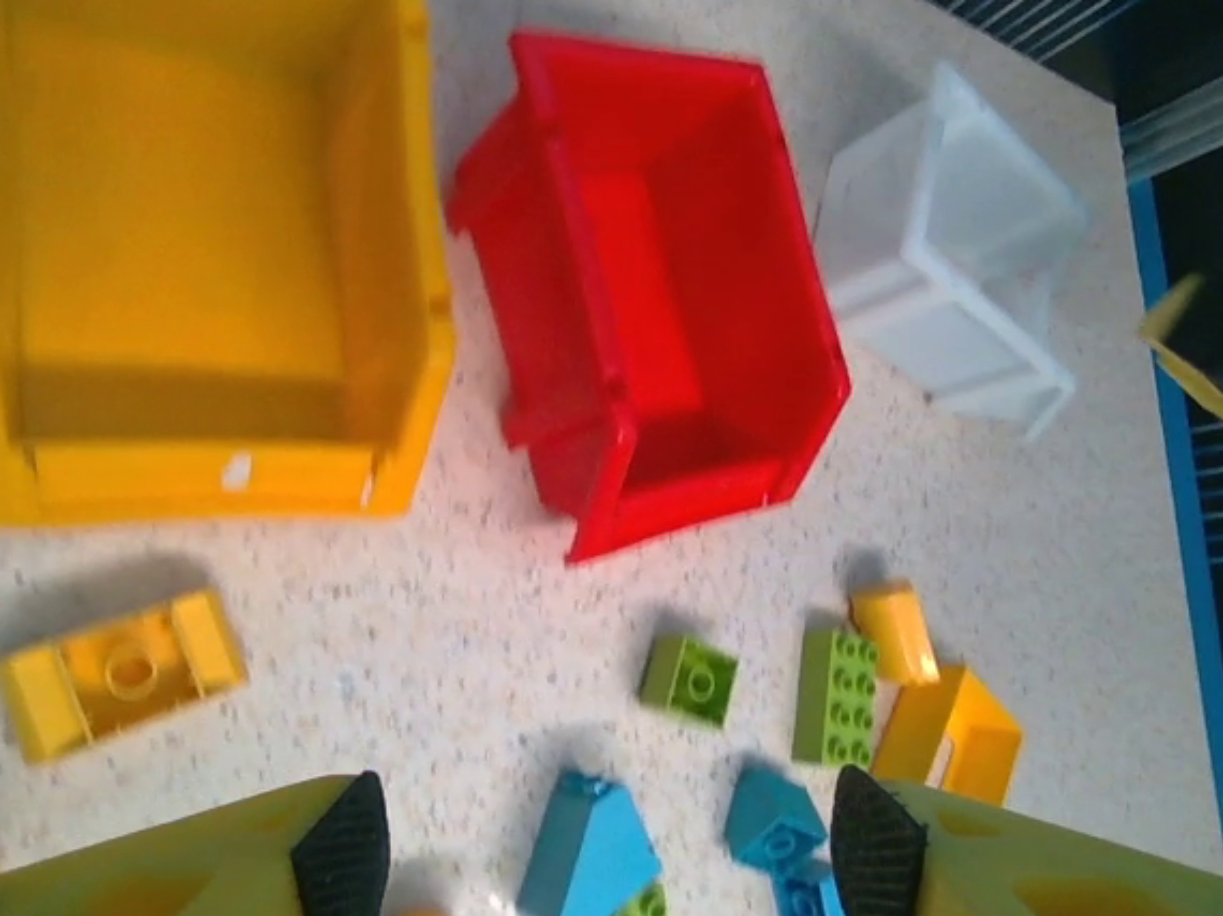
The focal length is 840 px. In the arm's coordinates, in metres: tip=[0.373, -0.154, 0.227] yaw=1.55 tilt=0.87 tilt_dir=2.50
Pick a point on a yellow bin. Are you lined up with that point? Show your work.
Yellow bin: pixel (410, 258)
Going straight down, the gripper lands at: (237, 723)
Gap right in the picture ≈ 0.023 m
Gap up in the picture ≈ 0.138 m
Picture right, in the arm's axes = (cos(yaw), sin(yaw)) = (cos(1.55), sin(1.55)) = (0.021, 1.000)
Picture up, in the arm's axes = (-sin(yaw), cos(yaw)) = (-1.000, 0.021)
Move = gap right * picture right + gap up * picture up = 0.023 * (0.021, 1.000) + 0.138 * (-1.000, 0.021) = (-0.138, 0.026) m
New position = tip + move = (0.373, -0.154) + (-0.138, 0.026) = (0.235, -0.128) m
Length of the move = sqrt((-0.138)^2 + 0.026^2) = 0.140 m
Lined up (within 0.02 m)? 0.140 >= 0.02, so no
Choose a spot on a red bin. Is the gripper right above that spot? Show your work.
Red bin: pixel (561, 239)
Going straight down, the gripper lands at: (237, 723)
Gap right in the picture ≈ 0.071 m
Gap up in the picture ≈ 0.157 m
Picture right, in the arm's axes = (cos(yaw), sin(yaw)) = (cos(1.55), sin(1.55)) = (0.021, 1.000)
Picture up, in the arm's axes = (-sin(yaw), cos(yaw)) = (-1.000, 0.021)
Move = gap right * picture right + gap up * picture up = 0.071 * (0.021, 1.000) + 0.157 * (-1.000, 0.021) = (-0.156, 0.074) m
New position = tip + move = (0.373, -0.154) + (-0.156, 0.074) = (0.217, -0.080) m
Length of the move = sqrt((-0.156)^2 + 0.074^2) = 0.173 m
Lined up (within 0.02 m)? 0.173 >= 0.02, so no
